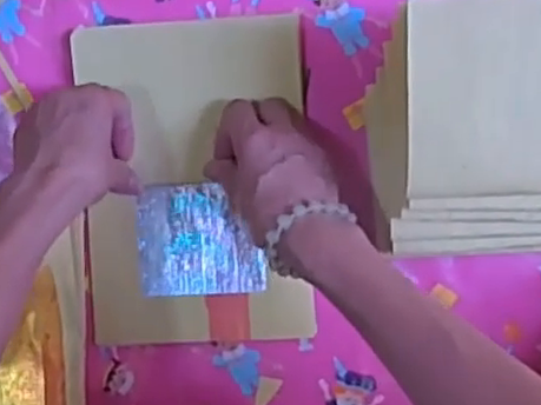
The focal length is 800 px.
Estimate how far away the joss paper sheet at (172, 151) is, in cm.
58.4
